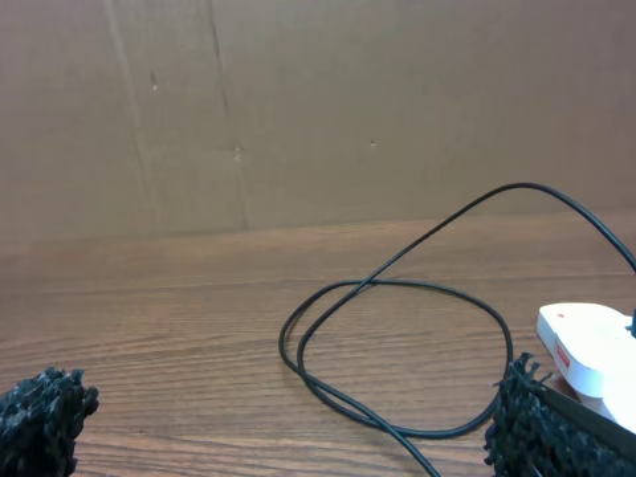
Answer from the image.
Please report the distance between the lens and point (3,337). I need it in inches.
Roughly 17.9 in
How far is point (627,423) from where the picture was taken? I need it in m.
Roughly 0.270 m
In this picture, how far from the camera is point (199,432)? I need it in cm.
Roughly 31.8 cm
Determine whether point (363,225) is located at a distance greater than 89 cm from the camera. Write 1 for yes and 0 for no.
0
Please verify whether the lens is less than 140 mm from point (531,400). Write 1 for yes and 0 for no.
1
